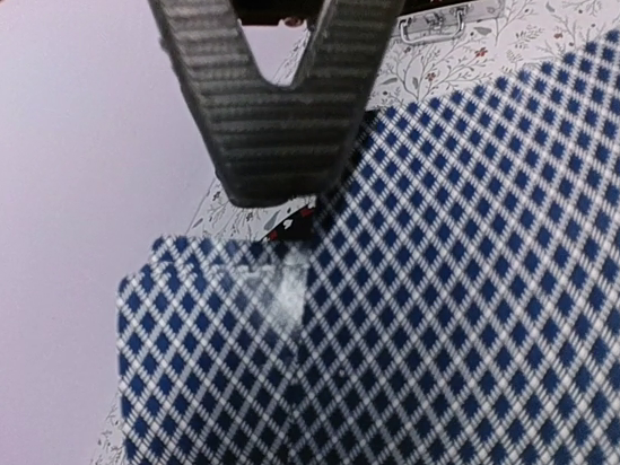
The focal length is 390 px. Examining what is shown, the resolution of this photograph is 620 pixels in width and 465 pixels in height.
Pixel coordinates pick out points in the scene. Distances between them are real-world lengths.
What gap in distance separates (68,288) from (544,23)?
772mm

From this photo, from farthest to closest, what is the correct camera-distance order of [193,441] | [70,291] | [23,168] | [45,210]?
1. [70,291]
2. [45,210]
3. [23,168]
4. [193,441]

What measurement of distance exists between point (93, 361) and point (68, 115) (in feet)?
1.304

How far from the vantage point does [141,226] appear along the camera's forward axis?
1.966 feet

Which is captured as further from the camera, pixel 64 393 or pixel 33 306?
pixel 64 393

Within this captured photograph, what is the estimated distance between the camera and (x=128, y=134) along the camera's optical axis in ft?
1.861

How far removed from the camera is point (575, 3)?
355 mm

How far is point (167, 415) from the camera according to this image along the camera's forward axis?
5.0 cm

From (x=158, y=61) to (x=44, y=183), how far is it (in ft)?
0.916

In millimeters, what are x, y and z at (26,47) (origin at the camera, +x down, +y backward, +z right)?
(-282, -427, -427)

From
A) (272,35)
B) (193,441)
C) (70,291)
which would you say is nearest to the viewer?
(193,441)

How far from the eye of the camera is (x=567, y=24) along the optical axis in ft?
1.152

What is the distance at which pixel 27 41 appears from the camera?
0.426 m

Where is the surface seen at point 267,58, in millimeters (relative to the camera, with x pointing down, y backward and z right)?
(-362, -742, -89)

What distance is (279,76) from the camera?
2.421ft

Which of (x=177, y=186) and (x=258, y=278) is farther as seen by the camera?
(x=177, y=186)

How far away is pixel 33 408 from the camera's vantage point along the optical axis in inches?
18.39

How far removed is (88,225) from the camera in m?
0.535

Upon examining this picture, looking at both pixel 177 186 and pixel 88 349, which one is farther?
pixel 177 186

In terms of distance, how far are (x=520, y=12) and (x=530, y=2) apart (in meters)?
0.028

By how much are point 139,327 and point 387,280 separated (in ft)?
0.126

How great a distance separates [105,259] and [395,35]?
587mm

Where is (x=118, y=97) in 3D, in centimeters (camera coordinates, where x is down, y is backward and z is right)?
(-22.0, -54.5, -31.0)
